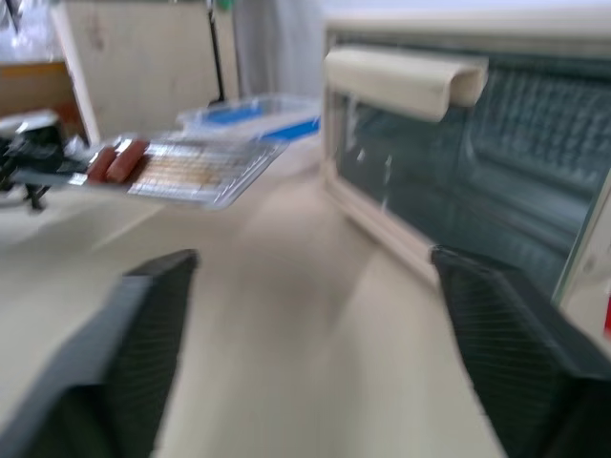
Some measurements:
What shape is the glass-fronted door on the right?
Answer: Rectangular
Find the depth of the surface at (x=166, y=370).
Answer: 0.075 m
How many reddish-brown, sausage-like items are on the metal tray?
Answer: Two
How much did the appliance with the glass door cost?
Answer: Can't tell from the photo
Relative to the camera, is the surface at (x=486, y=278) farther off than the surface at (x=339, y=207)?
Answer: no
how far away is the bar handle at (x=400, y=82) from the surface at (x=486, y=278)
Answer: 0.200 m
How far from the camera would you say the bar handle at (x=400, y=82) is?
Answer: 0.243 m
